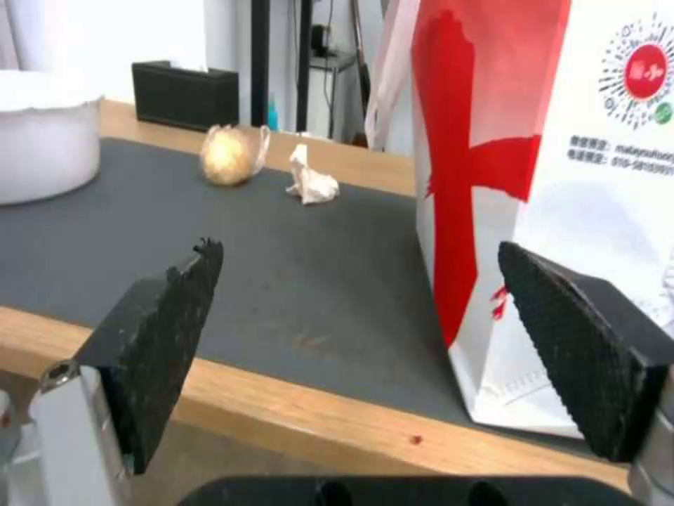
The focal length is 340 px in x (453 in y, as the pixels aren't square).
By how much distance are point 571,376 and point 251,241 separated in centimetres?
39.1

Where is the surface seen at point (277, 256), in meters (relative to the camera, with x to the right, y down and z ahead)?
(-0.075, 0.005, 0.420)

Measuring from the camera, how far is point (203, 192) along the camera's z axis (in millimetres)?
527

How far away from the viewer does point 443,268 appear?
0.287 m

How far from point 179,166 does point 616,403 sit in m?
0.634

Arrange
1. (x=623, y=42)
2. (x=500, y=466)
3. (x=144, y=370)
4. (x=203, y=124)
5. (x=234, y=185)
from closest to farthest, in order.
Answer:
1. (x=144, y=370)
2. (x=623, y=42)
3. (x=500, y=466)
4. (x=234, y=185)
5. (x=203, y=124)

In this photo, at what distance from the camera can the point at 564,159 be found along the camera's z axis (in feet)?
0.677

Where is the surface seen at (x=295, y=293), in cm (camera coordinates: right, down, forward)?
(-4.7, 3.5, 37.4)

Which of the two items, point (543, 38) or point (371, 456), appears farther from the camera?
point (371, 456)

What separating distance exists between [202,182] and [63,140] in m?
0.181

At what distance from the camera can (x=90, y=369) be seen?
7.2cm

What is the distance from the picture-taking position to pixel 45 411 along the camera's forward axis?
0.065 metres

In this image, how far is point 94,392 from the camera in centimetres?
6.9

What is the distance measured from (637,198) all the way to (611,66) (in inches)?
2.50

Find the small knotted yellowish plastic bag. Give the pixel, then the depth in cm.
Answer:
(229,154), 53.8 cm

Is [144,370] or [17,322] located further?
[17,322]

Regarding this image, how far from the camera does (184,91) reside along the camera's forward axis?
773 millimetres

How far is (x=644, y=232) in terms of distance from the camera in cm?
21.1
